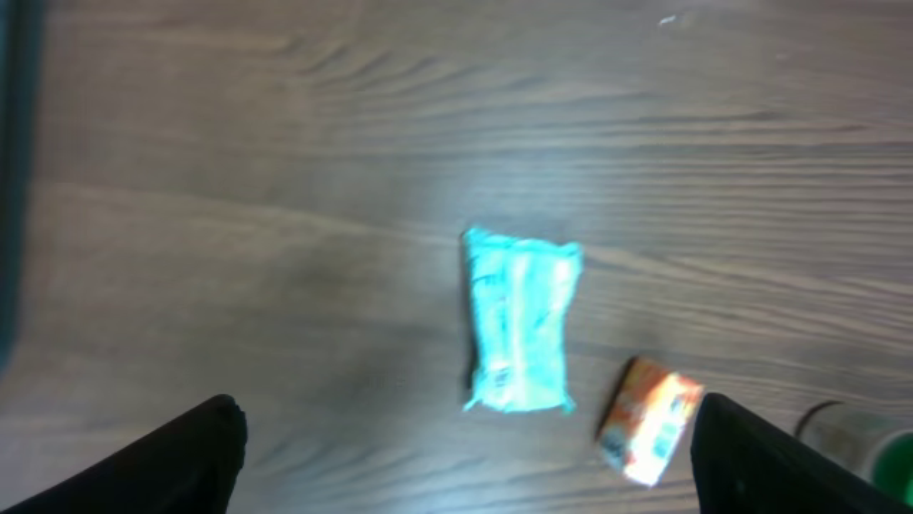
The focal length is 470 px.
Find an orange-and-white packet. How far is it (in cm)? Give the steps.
Position in the image: (658, 399)
Endpoints: (622, 471), (670, 371)
Size in pixels = √((670 - 622)² + (471 - 371)²) = 111 px
True size ≈ 7.2 cm
Depth = focal length × true size / size in pixels = 470 × 7.2 / 111 = 30.5 cm
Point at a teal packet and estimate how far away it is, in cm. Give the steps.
Position in the image: (524, 270)
Endpoints: (522, 239), (522, 410)
Size in pixels = 410 - 239 = 171 px
True size ≈ 11.9 cm
Depth = focal length × true size / size in pixels = 470 × 11.9 / 171 = 32.7 cm
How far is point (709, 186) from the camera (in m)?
0.351
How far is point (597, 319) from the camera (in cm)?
34.6
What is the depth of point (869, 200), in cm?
36.2
